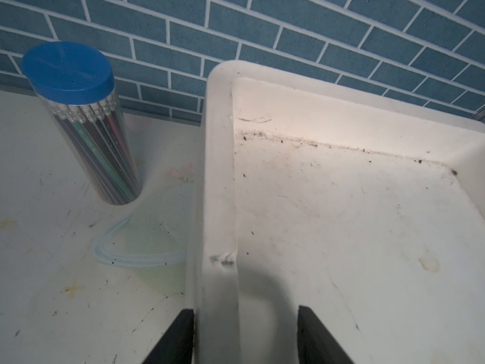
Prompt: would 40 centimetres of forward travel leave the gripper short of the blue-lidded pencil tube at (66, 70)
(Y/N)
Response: N

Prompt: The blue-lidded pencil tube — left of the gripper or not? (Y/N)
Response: Y

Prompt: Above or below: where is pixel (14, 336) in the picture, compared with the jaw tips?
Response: below

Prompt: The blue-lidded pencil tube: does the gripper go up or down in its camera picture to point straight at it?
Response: up

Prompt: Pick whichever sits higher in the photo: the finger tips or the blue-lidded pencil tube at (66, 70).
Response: the blue-lidded pencil tube at (66, 70)

